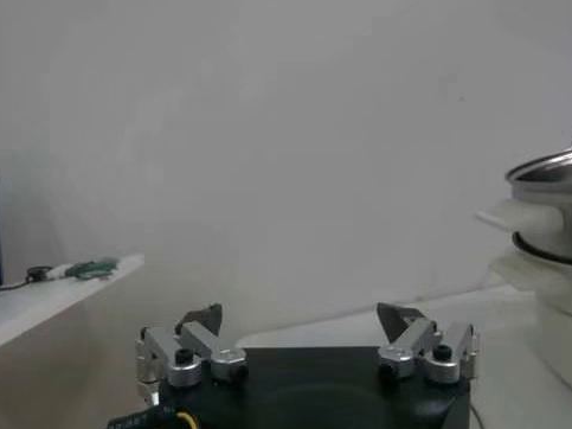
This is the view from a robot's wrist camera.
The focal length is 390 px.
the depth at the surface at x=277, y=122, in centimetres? 67.2
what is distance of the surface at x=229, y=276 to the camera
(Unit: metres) 0.723
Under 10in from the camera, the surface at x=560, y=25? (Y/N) N
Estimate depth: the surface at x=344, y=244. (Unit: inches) 27.2
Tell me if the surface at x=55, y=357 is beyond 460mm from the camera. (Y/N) Y
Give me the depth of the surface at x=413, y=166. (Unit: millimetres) 659
